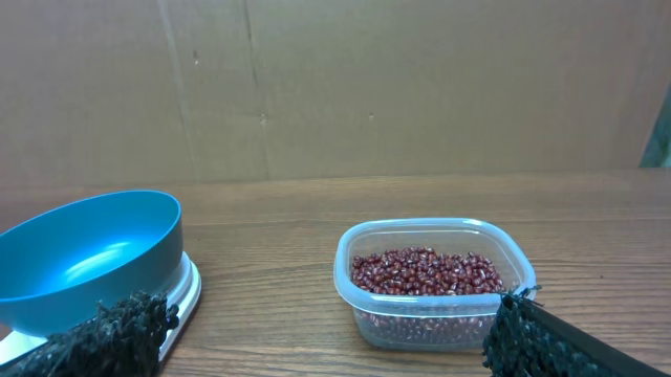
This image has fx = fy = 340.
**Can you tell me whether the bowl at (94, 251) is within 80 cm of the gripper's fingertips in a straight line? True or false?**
True

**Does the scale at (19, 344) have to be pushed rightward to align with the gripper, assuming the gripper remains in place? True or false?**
True

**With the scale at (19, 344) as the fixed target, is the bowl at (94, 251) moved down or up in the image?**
Down

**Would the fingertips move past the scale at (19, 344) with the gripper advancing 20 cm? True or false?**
True

